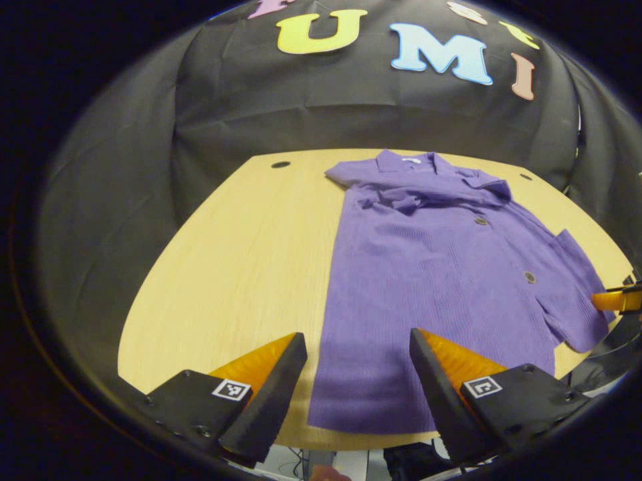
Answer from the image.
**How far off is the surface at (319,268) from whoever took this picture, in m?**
About 0.282m

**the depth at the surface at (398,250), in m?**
About 0.293m

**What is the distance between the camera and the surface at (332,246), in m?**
About 0.315m

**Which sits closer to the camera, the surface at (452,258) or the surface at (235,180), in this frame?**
The surface at (452,258)

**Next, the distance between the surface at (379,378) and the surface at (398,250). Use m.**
About 0.200m

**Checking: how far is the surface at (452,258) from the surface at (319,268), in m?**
About 0.190m

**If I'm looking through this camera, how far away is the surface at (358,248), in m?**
About 0.302m

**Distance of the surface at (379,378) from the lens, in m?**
About 0.154m

